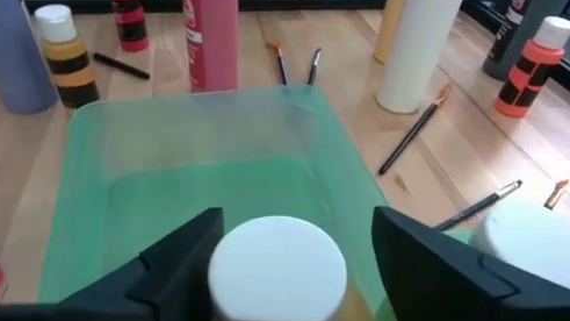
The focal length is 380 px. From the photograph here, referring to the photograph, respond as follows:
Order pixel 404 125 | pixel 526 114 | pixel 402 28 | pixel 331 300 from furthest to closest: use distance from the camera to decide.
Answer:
pixel 526 114, pixel 404 125, pixel 402 28, pixel 331 300

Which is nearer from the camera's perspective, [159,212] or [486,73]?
[159,212]

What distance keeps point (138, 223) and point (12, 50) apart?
19.4 centimetres

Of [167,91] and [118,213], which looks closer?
[118,213]

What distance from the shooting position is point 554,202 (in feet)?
1.060

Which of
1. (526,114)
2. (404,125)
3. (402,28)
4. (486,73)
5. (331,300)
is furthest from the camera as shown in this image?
(486,73)

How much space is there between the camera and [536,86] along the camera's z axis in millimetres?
391

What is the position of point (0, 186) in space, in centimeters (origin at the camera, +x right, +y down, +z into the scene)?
(-22.6, 2.1, 28.8)

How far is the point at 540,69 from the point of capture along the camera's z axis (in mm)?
379

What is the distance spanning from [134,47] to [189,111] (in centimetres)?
21.8

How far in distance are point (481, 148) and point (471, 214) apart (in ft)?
0.307

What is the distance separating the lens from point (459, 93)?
1.457ft

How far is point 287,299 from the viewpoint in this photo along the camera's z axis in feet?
0.225

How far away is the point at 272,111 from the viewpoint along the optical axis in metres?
0.311

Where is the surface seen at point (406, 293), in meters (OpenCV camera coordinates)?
(0.028, 0.031, 0.088)

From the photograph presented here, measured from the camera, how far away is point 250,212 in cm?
29.2

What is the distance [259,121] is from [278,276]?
0.250 meters

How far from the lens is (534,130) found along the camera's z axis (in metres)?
0.401

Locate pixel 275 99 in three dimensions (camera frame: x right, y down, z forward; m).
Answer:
(-0.008, -0.049, 0.304)

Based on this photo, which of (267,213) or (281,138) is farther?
(281,138)

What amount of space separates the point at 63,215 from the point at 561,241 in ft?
0.738

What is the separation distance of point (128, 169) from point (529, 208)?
0.289m

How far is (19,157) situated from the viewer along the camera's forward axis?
1.023 feet
